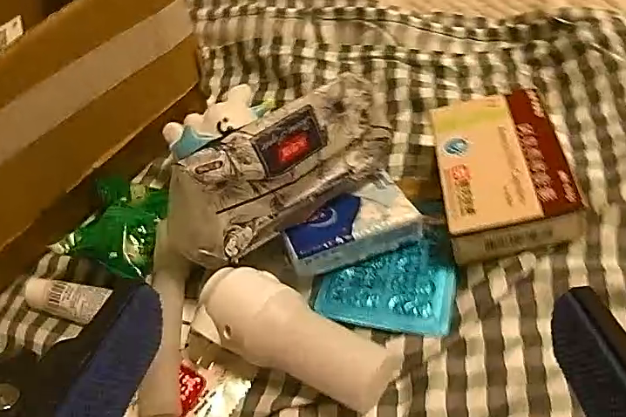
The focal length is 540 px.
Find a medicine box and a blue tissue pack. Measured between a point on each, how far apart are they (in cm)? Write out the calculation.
Medicine box: pixel (504, 174), depth ≈ 28.8 cm
Blue tissue pack: pixel (351, 230), depth ≈ 28.1 cm
Difference in the image plane ≈ 8.9 cm
Depth difference = 28.8 − 28.1 = 0.7 cm
Total distance = √(difference in the image plane² + depth difference²) = √(8.9² + 0.7²) = 8.9 cm
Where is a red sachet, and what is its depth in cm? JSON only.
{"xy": [194, 392], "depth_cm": 24.1}
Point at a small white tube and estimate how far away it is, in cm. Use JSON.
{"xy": [68, 296], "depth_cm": 27.7}
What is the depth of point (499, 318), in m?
0.251
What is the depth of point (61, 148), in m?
0.298
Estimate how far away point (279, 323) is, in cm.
23.5
